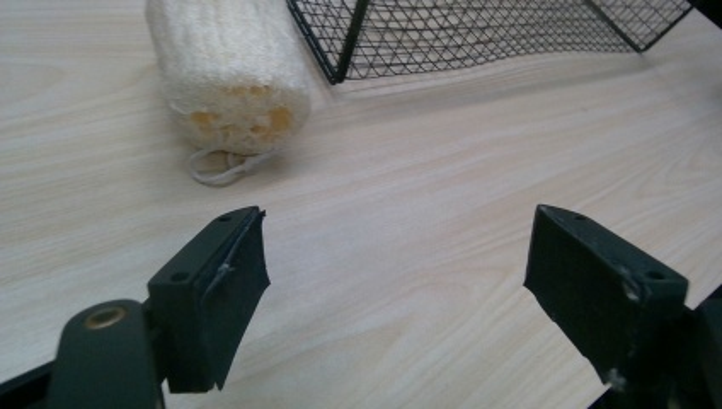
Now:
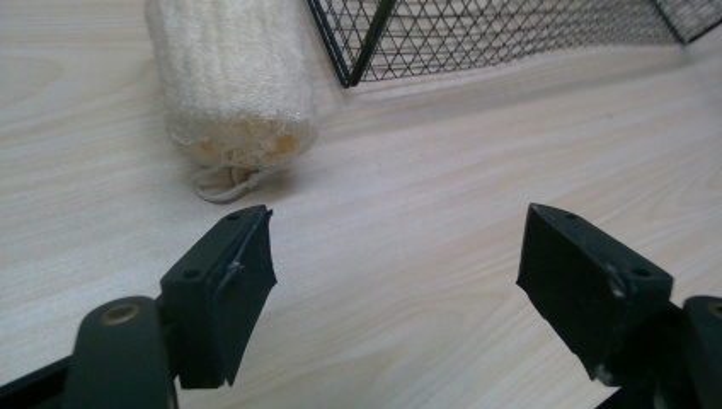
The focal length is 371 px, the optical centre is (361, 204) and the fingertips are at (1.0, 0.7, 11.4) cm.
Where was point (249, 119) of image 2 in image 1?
[246, 84]
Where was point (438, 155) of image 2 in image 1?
[426, 143]
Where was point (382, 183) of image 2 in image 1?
[374, 167]
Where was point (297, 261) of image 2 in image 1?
[295, 239]
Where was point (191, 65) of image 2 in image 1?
[191, 38]
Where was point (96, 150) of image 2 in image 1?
[94, 141]
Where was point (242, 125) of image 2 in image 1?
[239, 90]
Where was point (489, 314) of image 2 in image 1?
[495, 286]
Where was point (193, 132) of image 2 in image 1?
[192, 99]
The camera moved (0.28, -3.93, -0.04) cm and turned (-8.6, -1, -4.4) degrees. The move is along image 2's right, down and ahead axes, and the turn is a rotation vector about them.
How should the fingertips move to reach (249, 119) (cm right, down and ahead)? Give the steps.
Match in image 1: (246, 84)
Lens distortion: small
Corrected for the turn = (246, 84) rotated by (8.6, 1, 4.4) degrees = (258, 11)
Shift in y = 11 - 119 = -108 px
Pixels from centre = 11 - 204 = -193 px
Depth = (focal length · move down - pixels from centre · move ahead) / shift = (371 · (-3.93) - (-193) · (-0.04)) / (-108) = (-1458.03 - 7.72) / (-108) = -1465.75 / (-108) = 13.6 cm
Right of the camera = (x - centre x) · depth / focal length = (249 - 361) · 13.6 / 371 = -4.1 cm
Down from the camera = (y - centre y) · depth / focal length = (119 - 204) · 13.6 / 371 = -3.1 cm
From the fingertips = (right, down, depth) - fingertips = (-4.1, -3.1, 13.6) - (1.0, 0.7, 11.4) = (-5.1, -3.8, 2.2) cm
Is that point where the fingertips would close? no
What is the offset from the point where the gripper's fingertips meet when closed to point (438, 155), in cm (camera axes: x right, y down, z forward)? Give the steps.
Match in image 1: (426, 143)
Lens distortion: small
Corrected for the turn = (426, 143) rotated by (8.6, 1, 4.4) degrees = (442, 89)
Shift in y = 89 - 155 = -66 px
Pixels from centre = 89 - 204 = -115 px
Depth = (focal length · move down - pixels from centre · move ahead) / shift = (371 · (-3.93) - (-115) · (-0.04)) / (-66) = (-1458.03 - 4.6) / (-66) = -1462.63 / (-66) = 22.2 cm
Right of the camera = (x - centre x) · depth / focal length = (438 - 361) · 22.2 / 371 = 4.6 cm
Down from the camera = (y - centre y) · depth / focal length = (155 - 204) · 22.2 / 371 = -2.9 cm
From the fingertips = (right, down, depth) - fingertips = (4.6, -2.9, 22.2) - (1.0, 0.7, 11.4) = (3.6, -3.6, 10.8) cm
Is that point where the fingertips would close? no
